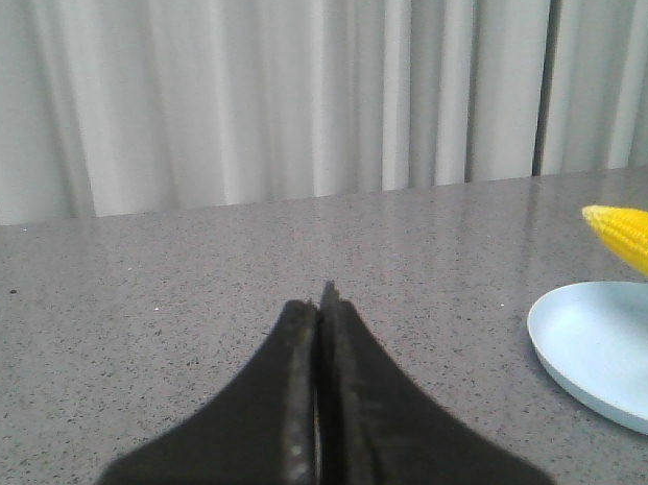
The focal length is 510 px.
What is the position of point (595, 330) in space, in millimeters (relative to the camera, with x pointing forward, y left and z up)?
(430, -224, -72)

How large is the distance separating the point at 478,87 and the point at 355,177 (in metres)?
0.232

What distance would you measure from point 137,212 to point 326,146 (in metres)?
0.292

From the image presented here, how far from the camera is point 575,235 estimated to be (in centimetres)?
61.5

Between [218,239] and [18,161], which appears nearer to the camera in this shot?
[218,239]

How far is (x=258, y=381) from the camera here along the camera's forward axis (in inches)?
3.25

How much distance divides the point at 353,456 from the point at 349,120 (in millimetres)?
716

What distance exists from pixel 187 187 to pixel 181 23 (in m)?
0.228

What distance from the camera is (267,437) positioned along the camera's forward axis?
66 millimetres

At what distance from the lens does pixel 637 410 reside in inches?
13.62

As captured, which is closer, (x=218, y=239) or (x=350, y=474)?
(x=350, y=474)

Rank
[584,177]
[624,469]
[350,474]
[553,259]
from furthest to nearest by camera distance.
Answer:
[584,177]
[553,259]
[624,469]
[350,474]

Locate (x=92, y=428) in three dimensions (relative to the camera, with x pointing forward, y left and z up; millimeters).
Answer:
(354, 157, -125)

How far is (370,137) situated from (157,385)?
0.507 metres

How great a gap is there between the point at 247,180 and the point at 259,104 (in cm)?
11.2

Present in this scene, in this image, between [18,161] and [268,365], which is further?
[18,161]

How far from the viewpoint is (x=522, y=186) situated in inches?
31.01

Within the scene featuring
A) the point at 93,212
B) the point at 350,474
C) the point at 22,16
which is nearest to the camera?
the point at 350,474

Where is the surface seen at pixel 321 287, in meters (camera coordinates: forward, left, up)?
(0.518, 0.002, -0.045)

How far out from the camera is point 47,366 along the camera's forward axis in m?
0.417

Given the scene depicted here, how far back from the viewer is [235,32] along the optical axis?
671 mm

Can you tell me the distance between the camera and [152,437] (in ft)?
1.128

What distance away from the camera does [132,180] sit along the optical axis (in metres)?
0.724
